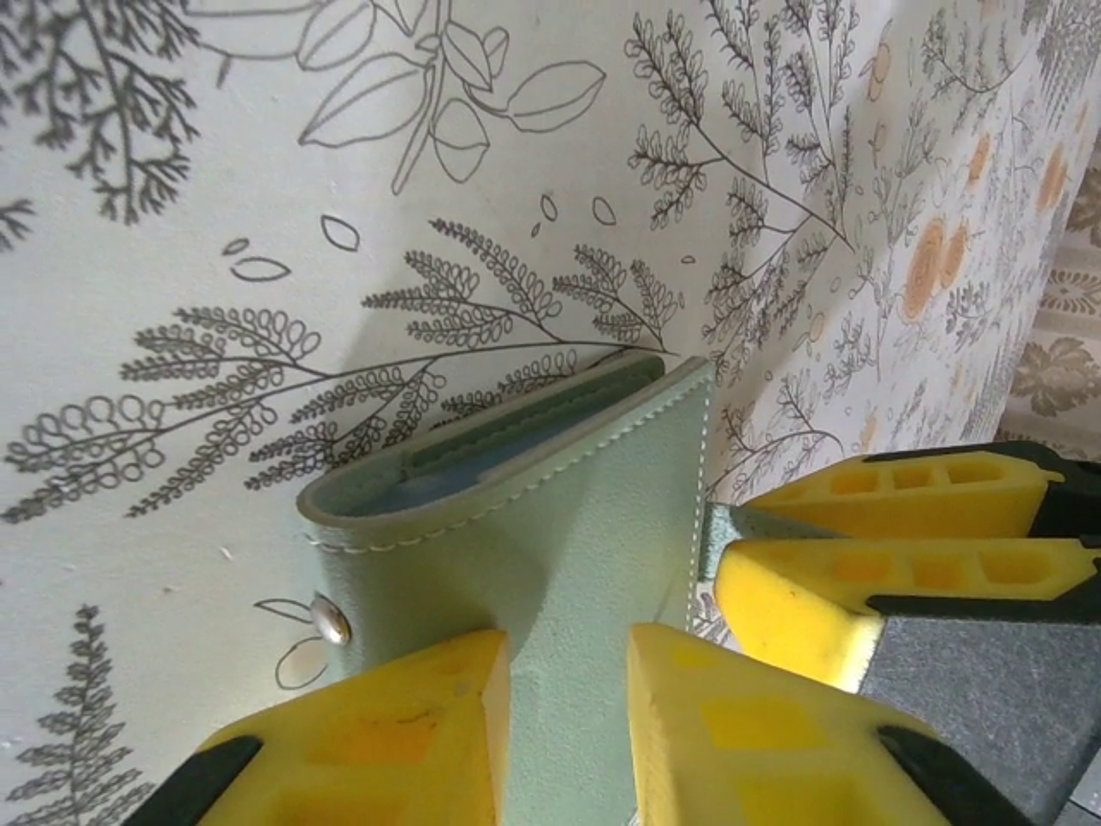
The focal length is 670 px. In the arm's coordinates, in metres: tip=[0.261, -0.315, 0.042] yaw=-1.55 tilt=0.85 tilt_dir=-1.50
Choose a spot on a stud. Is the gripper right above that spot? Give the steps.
Stud: at (331, 623)
Spot straight below the gripper: (530, 635)
Gap right in the picture: about -0.025 m
Gap up in the picture: about 0.013 m
Picture right, in the arm's axes = (cos(yaw), sin(yaw)) = (cos(-1.55), sin(-1.55)) = (0.021, -1.000)
Picture up, in the arm's axes = (-sin(yaw), cos(yaw)) = (1.000, 0.021)
Move = gap right * picture right + gap up * picture up = -0.025 * (0.021, -1.000) + 0.013 * (1.000, 0.021) = (0.012, 0.025) m
Goal = tip + move = (0.261, -0.315) + (0.012, 0.025) = (0.273, -0.290) m
Distance to move = sqrt(0.012^2 + 0.025^2) = 0.028 m
Lined up (within 0.02 m)? 0.028 >= 0.02, so no
